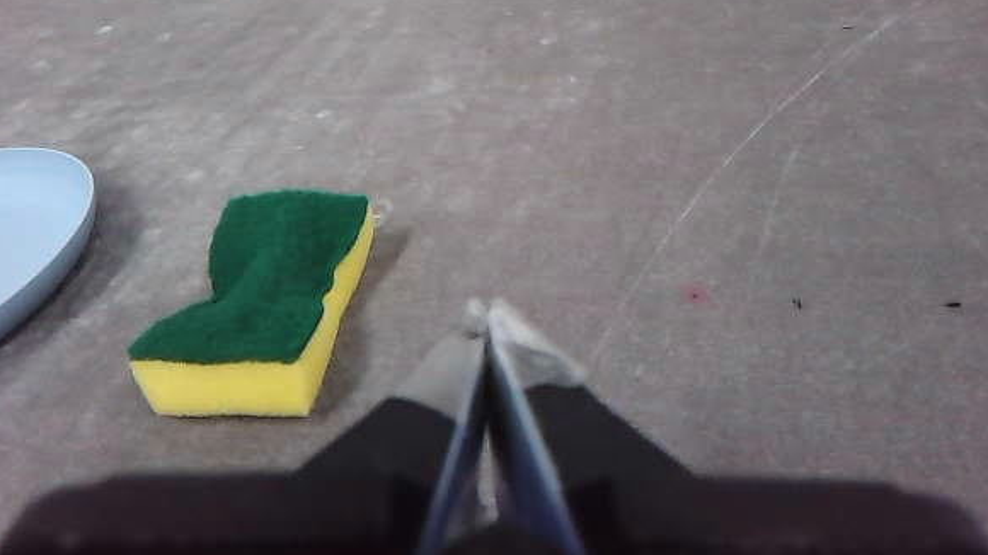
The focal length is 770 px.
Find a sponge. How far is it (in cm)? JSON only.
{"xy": [246, 351], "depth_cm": 26.0}
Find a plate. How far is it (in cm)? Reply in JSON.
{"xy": [11, 222], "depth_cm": 41.5}
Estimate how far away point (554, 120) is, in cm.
43.1
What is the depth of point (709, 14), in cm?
51.7
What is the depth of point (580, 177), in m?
0.381
